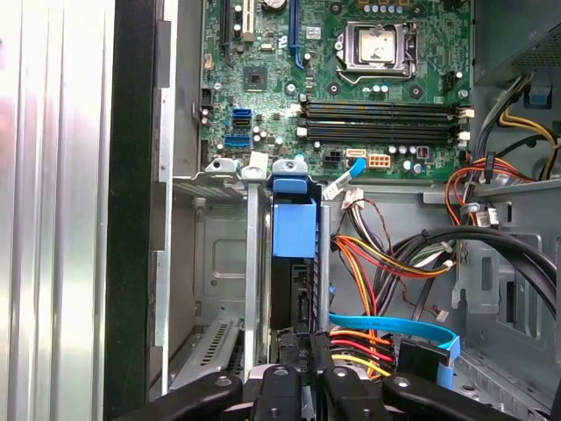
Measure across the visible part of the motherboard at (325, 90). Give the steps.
True size: about 24.5 cm
Edges: (202, 90), (469, 90)
Apparent size = 469 - 202 = 267 px
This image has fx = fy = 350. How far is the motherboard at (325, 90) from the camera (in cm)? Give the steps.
Distance = focal length * true size / apparent size = 350 * 24.5 / 267 = 32.1 cm
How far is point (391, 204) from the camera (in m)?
0.325
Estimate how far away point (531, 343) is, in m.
0.235
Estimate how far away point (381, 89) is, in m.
0.311
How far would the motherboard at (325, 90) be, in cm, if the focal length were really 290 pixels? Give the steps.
Distance = focal length * true size / apparent size = 290 * 24.5 / 267 = 26.6 cm
